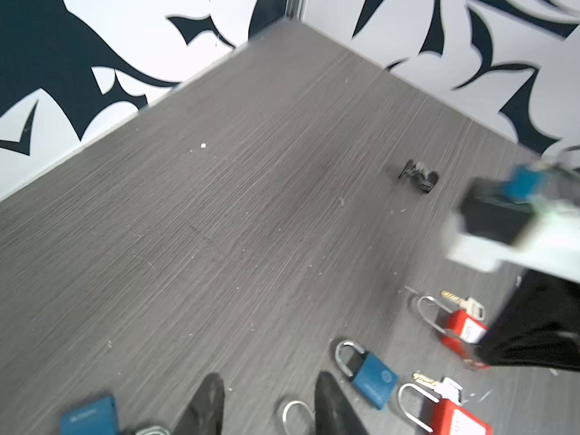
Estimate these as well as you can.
What's the forward offset of the key at (473, 308) from the fingertips along the tool axis? -> 21.2 cm
What's the forward offset of the blue padlock at (374, 380) from the fingertips along the tool axis? -> 13.2 cm
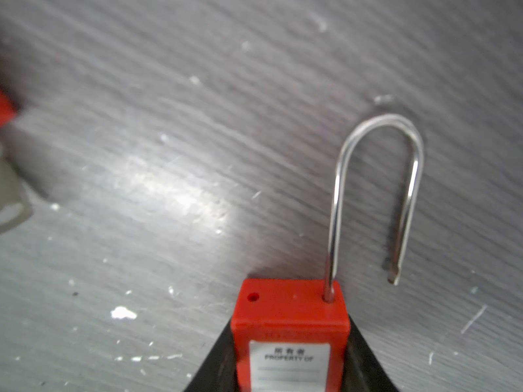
What's the forward offset of the shackle at (392, 120) from the fingertips along the tool axis? -> 0.7 cm
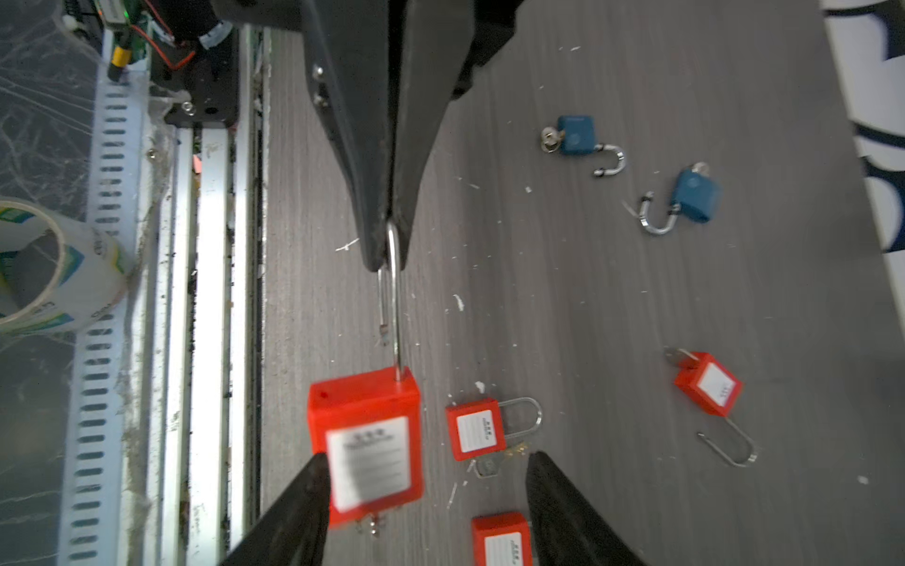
What's the forward offset of the red padlock at (501, 535) from the fingertips along the tool axis? -> 8.3 cm
